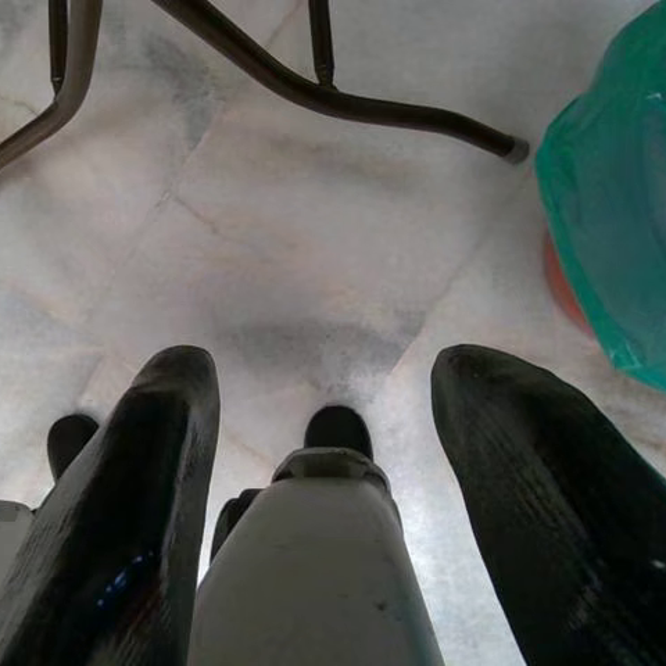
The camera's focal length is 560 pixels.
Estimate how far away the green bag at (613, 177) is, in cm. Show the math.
Actual size ≈ 21.6 cm
Endpoints: (613, 39), (613, 364)
Size in pixels = 364 - 39 = 325 px
Depth = focal length * actual size / size in pixels = 560 * 21.6 / 325 = 37.2 cm
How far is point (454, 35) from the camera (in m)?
0.610
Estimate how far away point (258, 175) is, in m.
0.632
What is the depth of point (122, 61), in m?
0.667
